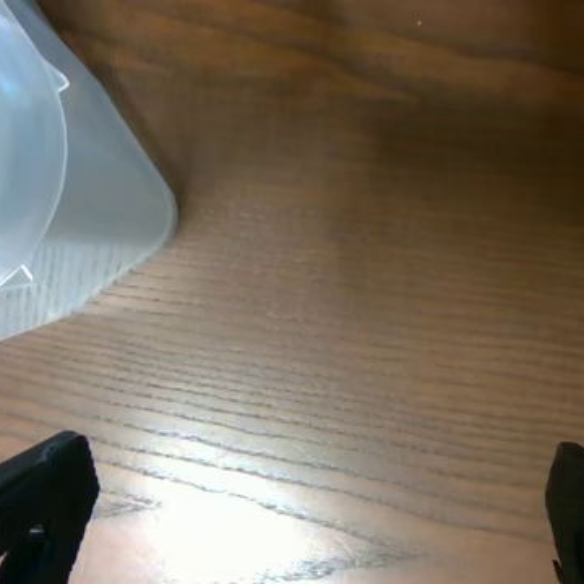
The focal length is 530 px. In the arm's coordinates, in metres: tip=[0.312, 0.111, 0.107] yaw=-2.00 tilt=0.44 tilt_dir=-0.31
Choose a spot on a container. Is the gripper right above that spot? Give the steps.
Container: pixel (34, 188)
Spot straight below the gripper: (330, 378)
Error right in the picture ≈ -0.045 m
Error up in the picture ≈ 0.051 m
Picture right, in the arm's axes = (cos(yaw), sin(yaw)) = (cos(-2.00), sin(-2.00)) = (-0.416, -0.909)
Picture up, in the arm's axes = (-sin(yaw), cos(yaw)) = (0.909, -0.416)
Move = error right × picture right + error up × picture up = -0.045 × (-0.416, -0.909) + 0.051 × (0.909, -0.416) = (0.065, 0.020) m
New position = tip + move = (0.312, 0.111) + (0.065, 0.020) = (0.377, 0.131) m
Length of the move = √(0.065² + 0.020²) = 0.068 m
Lined up (within 0.02 m)? 0.068 ≥ 0.02, so no
